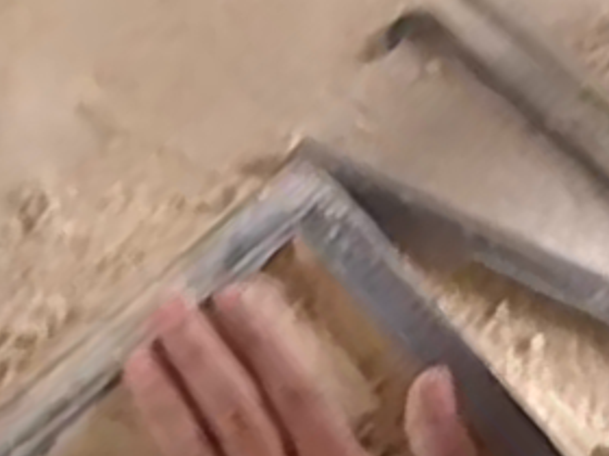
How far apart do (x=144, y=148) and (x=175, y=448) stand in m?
0.193

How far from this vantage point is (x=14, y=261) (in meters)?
0.662

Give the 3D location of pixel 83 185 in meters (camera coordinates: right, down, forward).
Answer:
(-0.098, -0.019, 0.670)

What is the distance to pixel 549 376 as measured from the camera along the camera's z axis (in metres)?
0.641

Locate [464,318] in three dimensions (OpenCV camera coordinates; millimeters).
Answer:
(70, 39, 647)

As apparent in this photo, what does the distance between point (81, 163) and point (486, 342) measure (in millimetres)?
197

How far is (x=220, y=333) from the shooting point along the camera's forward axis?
20.50 inches

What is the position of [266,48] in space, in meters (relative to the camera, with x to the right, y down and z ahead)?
(-0.018, -0.083, 0.685)

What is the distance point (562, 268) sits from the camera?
64.4 centimetres

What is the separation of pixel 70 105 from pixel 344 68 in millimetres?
126

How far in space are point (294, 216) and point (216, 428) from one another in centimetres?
7.9

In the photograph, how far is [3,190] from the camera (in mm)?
672

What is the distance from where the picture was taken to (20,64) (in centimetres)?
68.5

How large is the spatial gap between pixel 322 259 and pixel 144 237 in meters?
0.151

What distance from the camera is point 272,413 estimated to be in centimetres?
51.1

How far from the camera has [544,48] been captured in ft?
2.214

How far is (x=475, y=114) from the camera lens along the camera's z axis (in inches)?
26.52
